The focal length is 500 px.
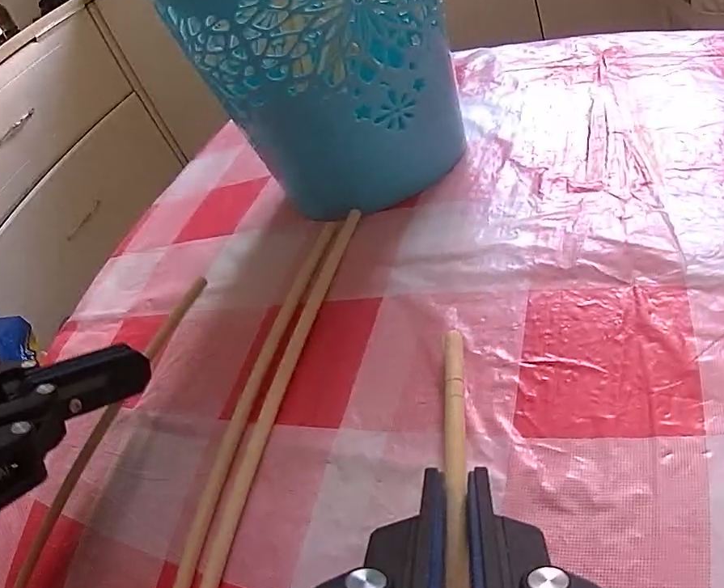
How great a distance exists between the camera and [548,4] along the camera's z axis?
0.820 meters

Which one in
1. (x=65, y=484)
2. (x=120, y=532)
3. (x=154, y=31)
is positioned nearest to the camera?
(x=120, y=532)

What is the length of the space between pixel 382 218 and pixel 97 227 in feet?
4.162

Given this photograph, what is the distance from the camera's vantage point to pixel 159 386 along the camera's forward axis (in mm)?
211

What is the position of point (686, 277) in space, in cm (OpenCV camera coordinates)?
(10.6, -0.9, 14.0)

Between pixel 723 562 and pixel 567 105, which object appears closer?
pixel 723 562

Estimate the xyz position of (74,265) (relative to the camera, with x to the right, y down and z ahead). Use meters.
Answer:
(-0.774, -0.101, 1.176)

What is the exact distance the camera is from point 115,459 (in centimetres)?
19.1

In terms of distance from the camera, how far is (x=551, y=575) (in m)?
0.068

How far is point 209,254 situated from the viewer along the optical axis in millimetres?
273

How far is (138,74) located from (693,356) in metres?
1.564

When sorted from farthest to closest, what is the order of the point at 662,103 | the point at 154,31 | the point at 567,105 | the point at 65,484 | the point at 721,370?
1. the point at 154,31
2. the point at 567,105
3. the point at 662,103
4. the point at 65,484
5. the point at 721,370

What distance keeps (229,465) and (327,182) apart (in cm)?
13.1

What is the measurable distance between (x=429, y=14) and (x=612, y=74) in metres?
0.138

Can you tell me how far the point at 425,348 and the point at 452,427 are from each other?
35mm

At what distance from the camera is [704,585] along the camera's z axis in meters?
0.078

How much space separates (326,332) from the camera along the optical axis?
0.190m

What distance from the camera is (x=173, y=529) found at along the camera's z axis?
15.4cm

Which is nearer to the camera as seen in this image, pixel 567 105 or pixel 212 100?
pixel 567 105

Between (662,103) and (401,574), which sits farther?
(662,103)

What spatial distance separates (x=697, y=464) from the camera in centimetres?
9.9

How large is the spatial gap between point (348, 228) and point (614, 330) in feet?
0.422

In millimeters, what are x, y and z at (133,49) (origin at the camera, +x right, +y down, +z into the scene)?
(-690, -720, 1221)
